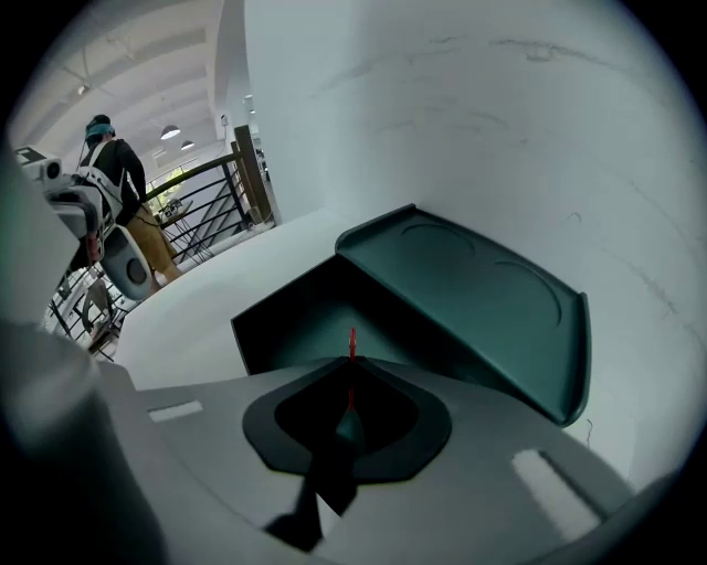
Taking depth into account, what's the distance between the spot at pixel (496, 302) and the spot at pixel (275, 242)? (in meters)
0.369
the railing vs the spot at pixel (475, 155), which is further away
If something is missing from the image, reply "N/A".
railing
How far away from the viewer does the spot at pixel (348, 153) sit? (in meters)
0.268
